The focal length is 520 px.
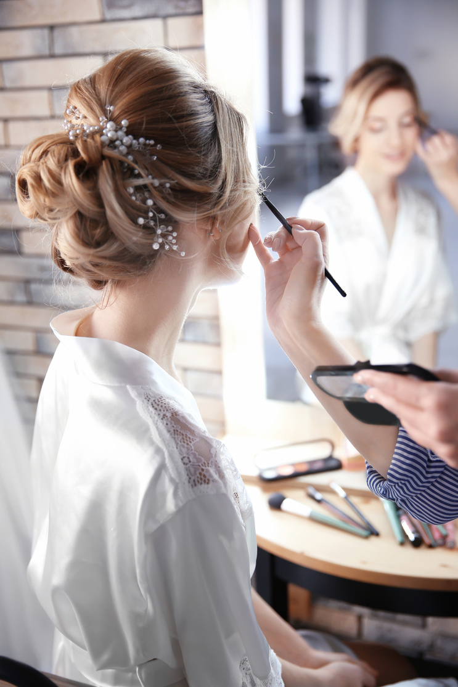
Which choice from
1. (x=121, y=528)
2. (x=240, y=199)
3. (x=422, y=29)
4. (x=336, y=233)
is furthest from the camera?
(x=336, y=233)

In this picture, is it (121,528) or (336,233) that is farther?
(336,233)

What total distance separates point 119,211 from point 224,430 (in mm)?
981

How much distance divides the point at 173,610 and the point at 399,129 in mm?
999

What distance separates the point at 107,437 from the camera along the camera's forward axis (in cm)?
69

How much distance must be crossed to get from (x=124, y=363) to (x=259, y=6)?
885 millimetres

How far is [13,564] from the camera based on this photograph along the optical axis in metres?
1.10

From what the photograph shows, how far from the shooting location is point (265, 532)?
1.14 metres

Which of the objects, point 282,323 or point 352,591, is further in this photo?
point 352,591

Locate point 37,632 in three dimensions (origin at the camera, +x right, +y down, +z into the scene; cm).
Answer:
(-41, 62, 112)

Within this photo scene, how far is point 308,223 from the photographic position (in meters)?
0.94

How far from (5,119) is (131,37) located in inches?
17.1

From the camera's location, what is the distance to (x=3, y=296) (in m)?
1.57

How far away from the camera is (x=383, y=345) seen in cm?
126

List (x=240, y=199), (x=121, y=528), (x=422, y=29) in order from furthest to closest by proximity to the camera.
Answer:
(x=422, y=29) > (x=240, y=199) > (x=121, y=528)

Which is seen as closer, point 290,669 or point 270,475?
point 290,669

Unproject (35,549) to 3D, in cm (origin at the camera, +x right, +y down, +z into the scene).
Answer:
(-34, 36, 90)

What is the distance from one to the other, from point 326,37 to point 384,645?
1.40 m

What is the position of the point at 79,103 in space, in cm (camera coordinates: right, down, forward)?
(-20, -33, 71)

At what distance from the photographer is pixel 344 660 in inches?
41.4

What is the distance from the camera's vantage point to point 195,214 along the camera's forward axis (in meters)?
0.73

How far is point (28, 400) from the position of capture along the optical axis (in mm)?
1669

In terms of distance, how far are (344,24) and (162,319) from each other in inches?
29.8
